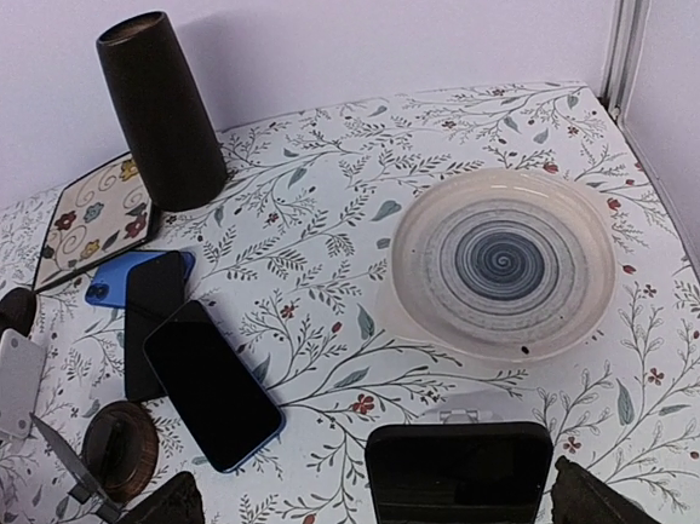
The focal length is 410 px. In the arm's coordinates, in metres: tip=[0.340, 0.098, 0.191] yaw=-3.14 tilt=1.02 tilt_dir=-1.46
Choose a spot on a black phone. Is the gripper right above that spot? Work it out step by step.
Black phone: pixel (455, 488)
Going straight down, the gripper lands at: (406, 506)
Offset right in the image ~ 0.021 m
Offset up in the image ~ 0.005 m
Image right, in the arm's axes = (cos(yaw), sin(yaw)) = (cos(-3.14), sin(-3.14)) = (-1.000, -0.002)
Image up, in the arm's axes = (-sin(yaw), cos(yaw)) = (0.002, -1.000)
Move = offset right * image right + offset up * image up = 0.021 * (-1.000, -0.002) + 0.005 * (0.002, -1.000) = (-0.021, -0.005) m
Target = tip + move = (0.340, 0.098) + (-0.021, -0.005) = (0.319, 0.093) m
Length of the move = sqrt((-0.021)**2 + (-0.005)**2) = 0.022 m
Lined up (within 0.02 m)? 0.022 >= 0.02, so no
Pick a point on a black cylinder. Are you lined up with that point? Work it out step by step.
Black cylinder: pixel (154, 91)
Going straight down, the gripper lands at: (406, 506)
Offset right in the image ~ -0.201 m
Offset up in the image ~ 0.313 m
Image right, in the arm's axes = (cos(yaw), sin(yaw)) = (cos(-3.14), sin(-3.14)) = (-1.000, -0.002)
Image up, in the arm's axes = (-sin(yaw), cos(yaw)) = (0.002, -1.000)
Move = offset right * image right + offset up * image up = -0.201 * (-1.000, -0.002) + 0.313 * (0.002, -1.000) = (0.202, -0.313) m
Target = tip + move = (0.340, 0.098) + (0.202, -0.313) = (0.542, -0.215) m
Length of the move = sqrt(0.202**2 + (-0.313)**2) = 0.373 m
Lined up (within 0.02 m)? 0.373 >= 0.02, so no
